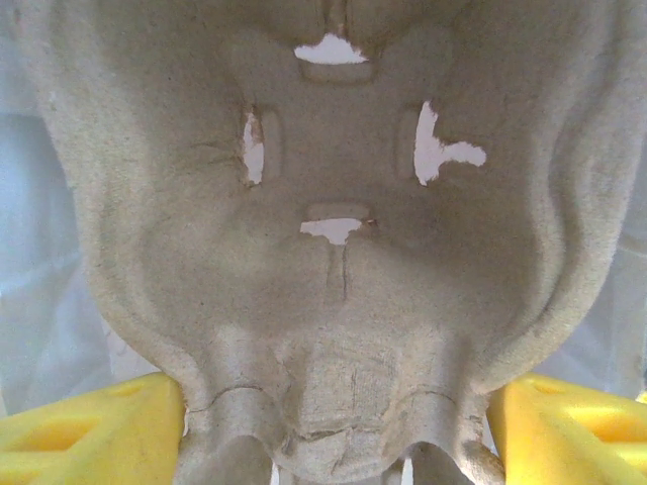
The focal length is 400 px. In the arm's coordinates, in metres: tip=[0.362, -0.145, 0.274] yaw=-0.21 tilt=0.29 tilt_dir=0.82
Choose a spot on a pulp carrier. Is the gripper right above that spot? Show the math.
Pulp carrier: pixel (333, 253)
Where the gripper would land: (334, 392)
Error right in the picture ≈ 0.000 m
Error up in the picture ≈ 0.032 m
Picture right, in the arm's axes = (cos(yaw), sin(yaw)) = (cos(-0.21), sin(-0.21)) = (0.978, -0.208)
Picture up, in the arm's axes = (-sin(yaw), cos(yaw)) = (0.208, 0.978)
Move = error right × picture right + error up × picture up = 0.000 × (0.978, -0.208) + 0.032 × (0.208, 0.978) = (0.007, 0.031) m
Goal = tip + move = (0.362, -0.145) + (0.007, 0.031) = (0.369, -0.114) m
Length of the move = √(0.007² + 0.031²) = 0.032 m
Lined up (within 0.02 m)? 0.032 ≥ 0.02, so no
